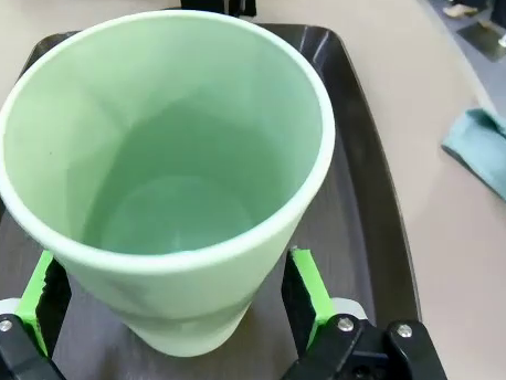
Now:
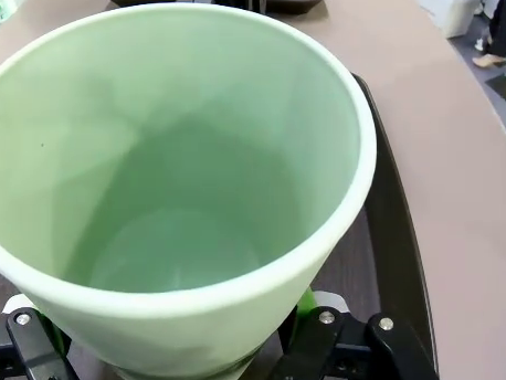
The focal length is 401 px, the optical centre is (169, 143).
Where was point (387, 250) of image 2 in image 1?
[364, 193]
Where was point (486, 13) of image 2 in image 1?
out of view
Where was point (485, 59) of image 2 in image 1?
[456, 9]
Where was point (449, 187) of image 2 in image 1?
[419, 135]
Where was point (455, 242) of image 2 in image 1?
[427, 185]
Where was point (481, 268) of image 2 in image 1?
[452, 209]
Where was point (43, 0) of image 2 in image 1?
out of view
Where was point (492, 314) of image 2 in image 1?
[464, 250]
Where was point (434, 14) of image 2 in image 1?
out of view
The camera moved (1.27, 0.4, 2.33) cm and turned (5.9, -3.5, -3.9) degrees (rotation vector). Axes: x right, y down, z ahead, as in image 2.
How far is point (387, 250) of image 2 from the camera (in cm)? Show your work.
In image 1: (364, 193)
Lens distortion: too large to triangulate
Estimated depth ≈ 20.7 cm
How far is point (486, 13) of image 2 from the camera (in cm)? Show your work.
In image 1: out of view, so can't triangulate
Estimated depth ≈ 221.8 cm
